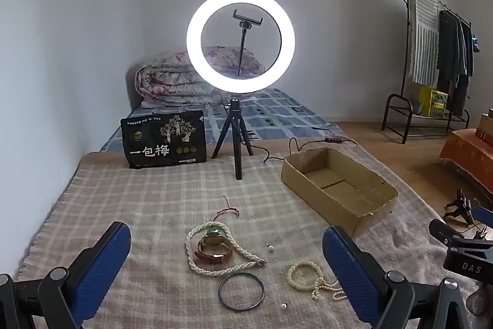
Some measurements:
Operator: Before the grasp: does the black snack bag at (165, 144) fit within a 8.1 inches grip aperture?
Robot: Yes.
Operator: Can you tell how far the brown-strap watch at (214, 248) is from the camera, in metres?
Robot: About 0.389 metres.
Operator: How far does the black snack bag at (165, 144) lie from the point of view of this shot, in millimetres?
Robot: About 632 millimetres.
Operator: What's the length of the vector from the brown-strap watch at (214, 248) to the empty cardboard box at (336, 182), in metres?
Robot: About 0.364 metres.
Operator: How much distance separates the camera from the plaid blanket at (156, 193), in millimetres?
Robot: About 534 millimetres.
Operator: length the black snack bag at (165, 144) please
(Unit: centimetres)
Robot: About 23.5 centimetres.
